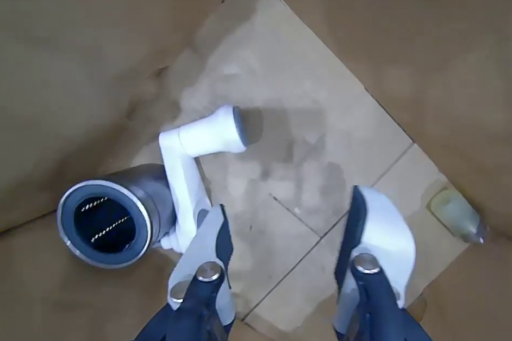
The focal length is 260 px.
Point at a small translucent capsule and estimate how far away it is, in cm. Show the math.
Position in the image: (454, 214)
Edges: (447, 229), (471, 205)
Apparent size = √((471 - 447)² + (229 - 205)²) = 34 px
Physical size ≈ 2.8 cm
Depth = focal length × physical size / apparent size = 260 × 2.8 / 34 = 21.4 cm
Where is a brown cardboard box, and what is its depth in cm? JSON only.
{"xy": [98, 4], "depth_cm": 10.2}
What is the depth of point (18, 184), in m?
0.140
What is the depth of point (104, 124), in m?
0.170
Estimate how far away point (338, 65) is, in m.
0.190
